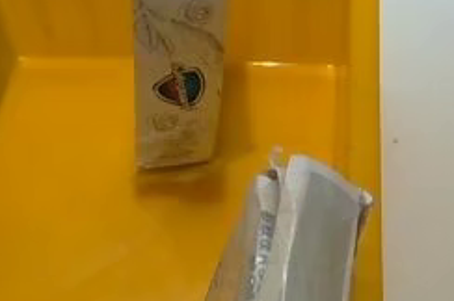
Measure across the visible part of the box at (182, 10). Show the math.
Real span ≈ 3.0 cm
Endpoints: (134, 12), (226, 9)
Span in pixels = √((226 - 134)² + (12 - 9)²) = 92 px
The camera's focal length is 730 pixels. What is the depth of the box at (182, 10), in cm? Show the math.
Depth = focal length × real span / span in pixels = 730 × 3.0 / 92 = 23.8 cm
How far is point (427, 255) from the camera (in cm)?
28.4
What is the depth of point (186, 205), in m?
0.300
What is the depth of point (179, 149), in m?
0.295
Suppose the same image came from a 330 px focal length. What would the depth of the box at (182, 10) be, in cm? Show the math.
Depth = focal length × real span / span in pixels = 330 × 3.0 / 92 = 10.8 cm
